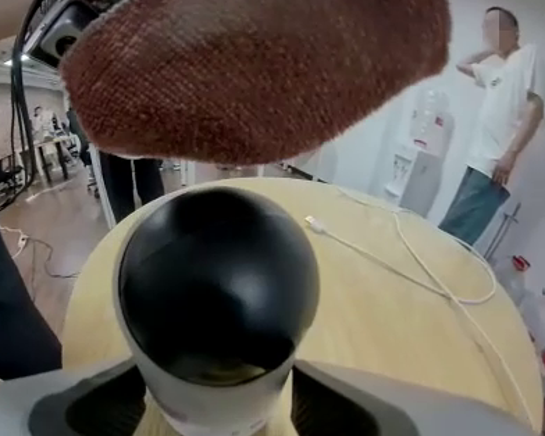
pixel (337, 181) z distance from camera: 2.28 meters
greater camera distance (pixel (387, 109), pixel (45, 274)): Pixel (387, 109)
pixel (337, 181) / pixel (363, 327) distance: 2.26 meters
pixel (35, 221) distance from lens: 1.44 meters
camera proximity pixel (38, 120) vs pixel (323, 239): Pixel (323, 239)
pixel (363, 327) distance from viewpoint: 0.15 meters
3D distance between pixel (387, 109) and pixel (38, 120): 4.43 meters
